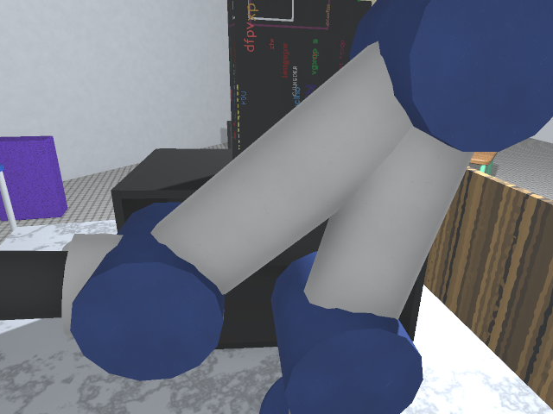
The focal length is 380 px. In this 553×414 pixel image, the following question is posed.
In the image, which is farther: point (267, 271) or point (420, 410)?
point (267, 271)

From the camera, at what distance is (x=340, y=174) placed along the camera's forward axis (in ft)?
0.854

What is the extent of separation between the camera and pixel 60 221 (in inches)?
95.67

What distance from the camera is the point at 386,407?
0.304 metres

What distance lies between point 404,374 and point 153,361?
197 mm

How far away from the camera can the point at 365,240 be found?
0.275 m

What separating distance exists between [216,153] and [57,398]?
0.364 m

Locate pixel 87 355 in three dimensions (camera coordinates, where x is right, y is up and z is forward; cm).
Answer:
(-14.2, -11.3, 29.9)

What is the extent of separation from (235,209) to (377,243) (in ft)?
0.342

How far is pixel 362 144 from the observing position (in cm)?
25.0

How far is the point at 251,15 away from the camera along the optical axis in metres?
0.397

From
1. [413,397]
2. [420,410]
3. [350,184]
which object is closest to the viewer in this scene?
[350,184]

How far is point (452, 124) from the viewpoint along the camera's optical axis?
0.729ft

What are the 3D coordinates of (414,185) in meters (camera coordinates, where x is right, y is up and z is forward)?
(0.093, 0.015, 0.255)

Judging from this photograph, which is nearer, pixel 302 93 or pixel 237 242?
pixel 237 242

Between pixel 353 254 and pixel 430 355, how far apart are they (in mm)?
314

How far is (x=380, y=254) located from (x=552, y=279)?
1.948 ft

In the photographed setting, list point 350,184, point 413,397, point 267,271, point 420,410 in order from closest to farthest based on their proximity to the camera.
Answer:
point 350,184 → point 413,397 → point 420,410 → point 267,271

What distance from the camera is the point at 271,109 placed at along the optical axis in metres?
0.436

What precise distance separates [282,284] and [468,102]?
23.0cm

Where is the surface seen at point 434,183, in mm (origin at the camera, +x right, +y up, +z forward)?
(107, 16, 254)

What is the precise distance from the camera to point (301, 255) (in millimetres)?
697

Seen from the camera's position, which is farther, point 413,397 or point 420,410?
point 420,410
